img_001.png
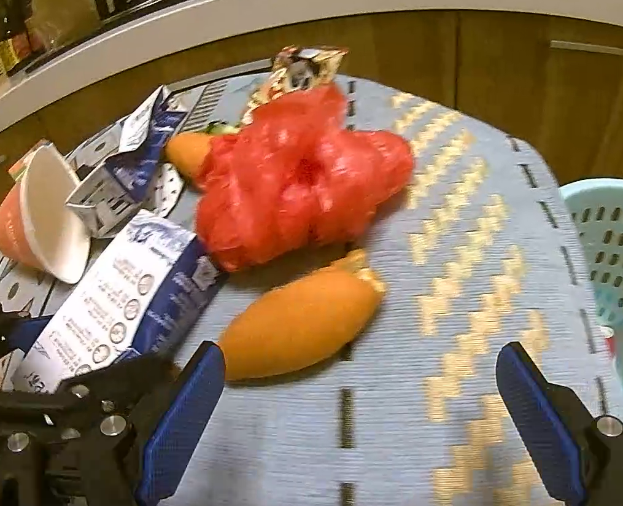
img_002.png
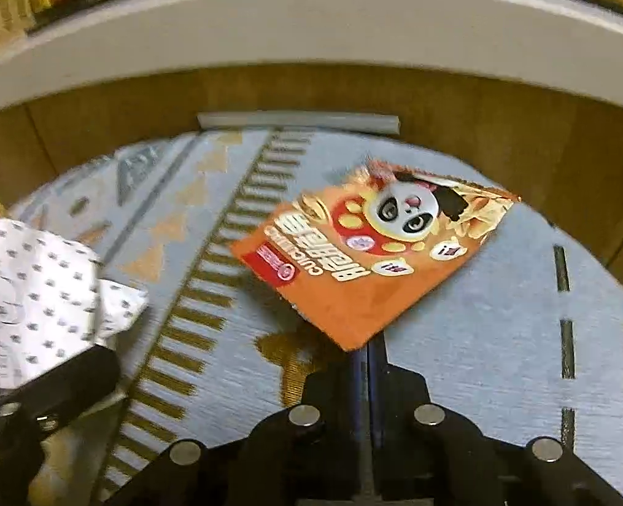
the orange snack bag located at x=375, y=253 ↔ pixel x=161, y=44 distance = 19.8 cm
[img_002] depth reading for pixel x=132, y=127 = 27.9 cm
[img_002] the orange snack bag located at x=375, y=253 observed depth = 14.7 cm
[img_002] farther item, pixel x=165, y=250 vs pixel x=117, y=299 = pixel x=165, y=250
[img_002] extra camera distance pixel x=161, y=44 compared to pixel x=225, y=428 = 8.3 cm
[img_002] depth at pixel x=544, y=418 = 10.9 cm
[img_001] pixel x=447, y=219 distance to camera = 20.1 cm
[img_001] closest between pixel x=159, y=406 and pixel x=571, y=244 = pixel x=159, y=406
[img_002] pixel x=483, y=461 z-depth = 6.2 cm
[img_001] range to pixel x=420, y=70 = 41.9 cm
